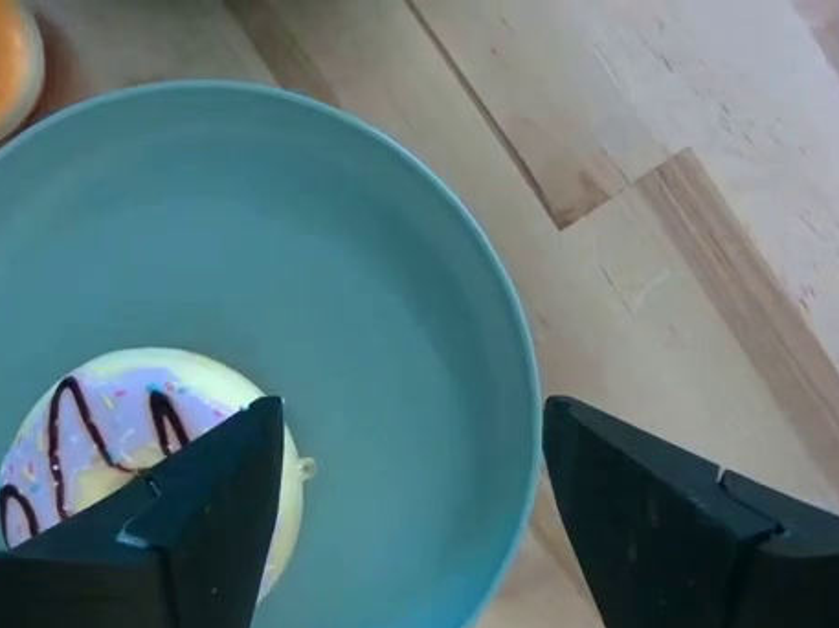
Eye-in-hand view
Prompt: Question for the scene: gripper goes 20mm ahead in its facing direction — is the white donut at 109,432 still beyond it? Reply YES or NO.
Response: YES.

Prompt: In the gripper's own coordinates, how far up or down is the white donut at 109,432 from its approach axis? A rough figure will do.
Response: 1in down.

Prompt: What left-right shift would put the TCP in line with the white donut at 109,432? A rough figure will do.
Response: 3in left.

